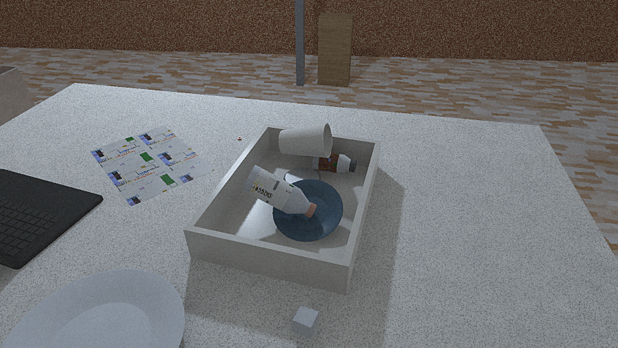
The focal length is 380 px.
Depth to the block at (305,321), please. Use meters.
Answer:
Depth: 0.583 m.
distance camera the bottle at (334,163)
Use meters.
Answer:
Close to 0.908 m.
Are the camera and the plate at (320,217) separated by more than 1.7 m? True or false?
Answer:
False.
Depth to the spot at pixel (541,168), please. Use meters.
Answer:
The spot at pixel (541,168) sits about 0.963 m away.
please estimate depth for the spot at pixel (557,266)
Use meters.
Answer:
The spot at pixel (557,266) sits about 0.710 m away.
